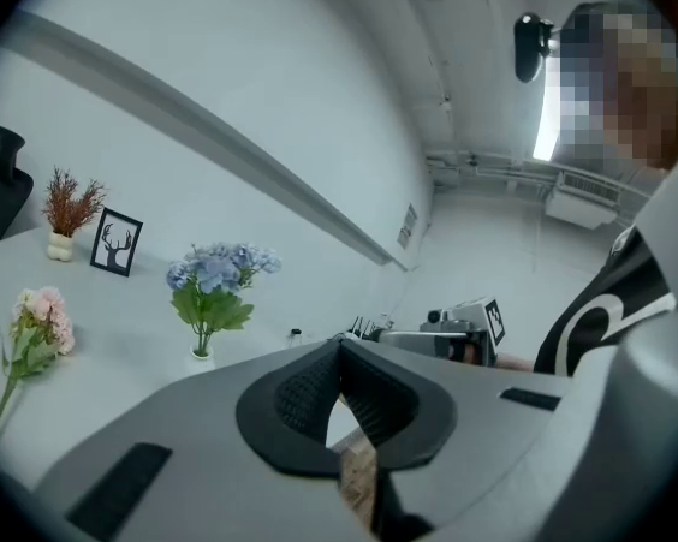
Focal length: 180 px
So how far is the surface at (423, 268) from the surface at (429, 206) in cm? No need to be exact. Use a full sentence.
The surface at (423, 268) and the surface at (429, 206) are 103 cm apart.
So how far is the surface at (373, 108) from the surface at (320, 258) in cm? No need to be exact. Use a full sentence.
The surface at (373, 108) and the surface at (320, 258) are 135 cm apart.
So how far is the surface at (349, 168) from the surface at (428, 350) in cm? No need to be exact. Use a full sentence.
The surface at (349, 168) and the surface at (428, 350) are 132 cm apart.
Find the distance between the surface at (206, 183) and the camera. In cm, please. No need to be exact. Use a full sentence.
The surface at (206, 183) appears at a camera distance of 73 cm.
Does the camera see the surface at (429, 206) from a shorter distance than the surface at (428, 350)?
No
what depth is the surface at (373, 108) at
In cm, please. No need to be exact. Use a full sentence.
Relative to the camera, the surface at (373, 108) sits at a depth of 115 cm.
